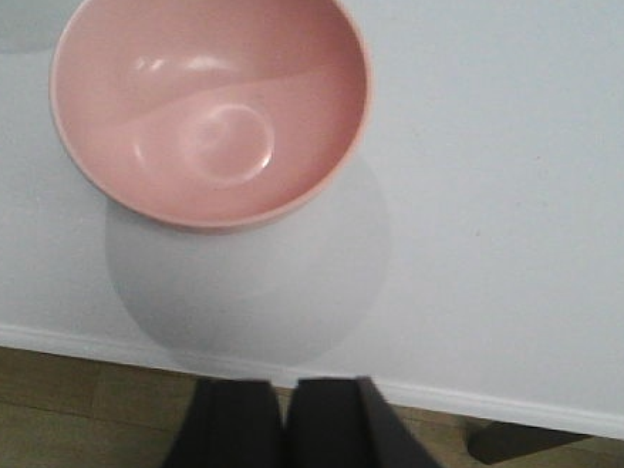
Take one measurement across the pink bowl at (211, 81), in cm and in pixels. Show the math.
Physical size ~ 13.5 cm
Edges: (62, 37), (357, 136)
Size in the image = sqrt((357 - 62)**2 + (136 - 37)**2) = 311 px
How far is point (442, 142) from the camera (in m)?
0.358
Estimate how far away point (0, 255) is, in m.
0.332
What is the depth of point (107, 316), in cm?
32.4
